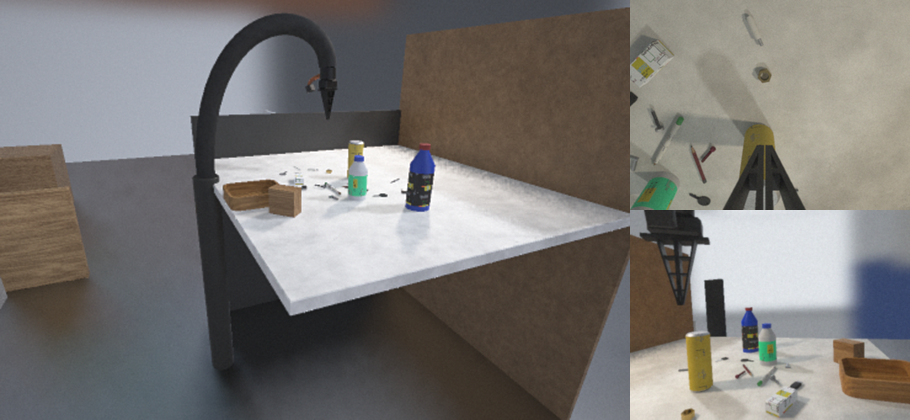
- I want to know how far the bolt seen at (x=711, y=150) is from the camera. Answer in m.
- 0.344 metres.
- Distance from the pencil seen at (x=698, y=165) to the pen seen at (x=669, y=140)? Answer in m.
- 0.074 metres
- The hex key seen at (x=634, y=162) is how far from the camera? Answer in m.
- Close to 0.351 metres.
